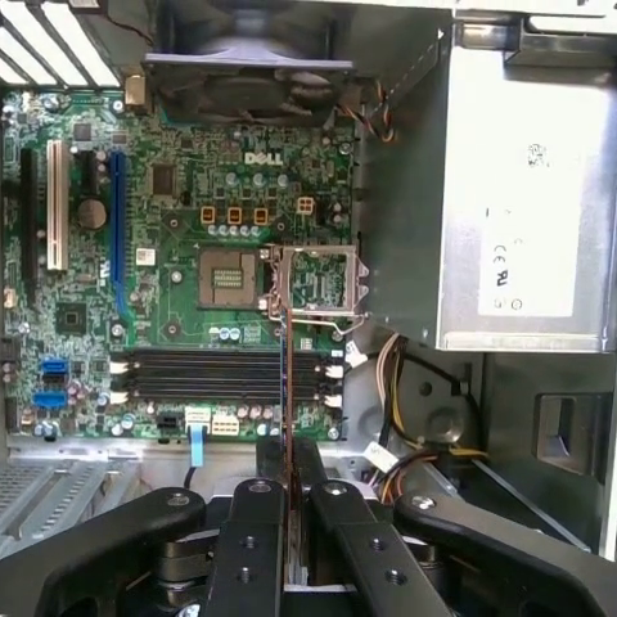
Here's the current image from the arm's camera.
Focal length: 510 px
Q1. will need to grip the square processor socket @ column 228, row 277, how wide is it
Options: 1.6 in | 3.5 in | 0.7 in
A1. 1.6 in

